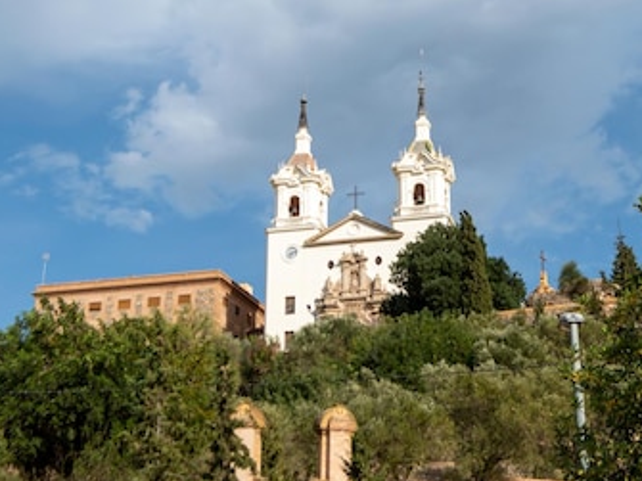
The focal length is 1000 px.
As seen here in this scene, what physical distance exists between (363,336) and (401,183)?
23621 millimetres

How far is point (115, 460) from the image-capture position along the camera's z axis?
594 inches

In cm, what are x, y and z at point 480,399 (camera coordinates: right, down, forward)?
(400, 399, 2526)

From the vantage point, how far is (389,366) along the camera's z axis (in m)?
38.4

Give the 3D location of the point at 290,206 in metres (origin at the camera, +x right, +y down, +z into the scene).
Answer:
(-2.10, -2.39, 69.56)

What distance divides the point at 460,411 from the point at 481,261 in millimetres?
27210

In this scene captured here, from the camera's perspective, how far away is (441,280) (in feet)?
171

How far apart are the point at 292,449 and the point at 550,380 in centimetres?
770

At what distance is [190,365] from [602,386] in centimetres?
1049

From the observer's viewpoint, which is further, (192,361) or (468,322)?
(468,322)

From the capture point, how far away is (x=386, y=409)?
88.8 ft

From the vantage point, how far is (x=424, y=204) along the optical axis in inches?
2584

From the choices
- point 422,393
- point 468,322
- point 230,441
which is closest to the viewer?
point 230,441

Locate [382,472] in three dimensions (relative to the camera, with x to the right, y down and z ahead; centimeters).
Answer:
(63, 235, 1031)

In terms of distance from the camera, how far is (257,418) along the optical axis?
1829 cm

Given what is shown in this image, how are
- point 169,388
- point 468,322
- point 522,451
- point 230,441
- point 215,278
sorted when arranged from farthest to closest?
point 215,278 → point 468,322 → point 522,451 → point 169,388 → point 230,441

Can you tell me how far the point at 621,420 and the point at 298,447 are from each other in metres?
17.4

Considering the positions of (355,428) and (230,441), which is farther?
(355,428)

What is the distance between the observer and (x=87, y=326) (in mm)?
22194

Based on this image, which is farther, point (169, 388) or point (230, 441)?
point (169, 388)

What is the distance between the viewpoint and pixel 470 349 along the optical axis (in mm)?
38998

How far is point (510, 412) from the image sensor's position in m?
24.0

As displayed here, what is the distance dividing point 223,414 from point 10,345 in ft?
34.6
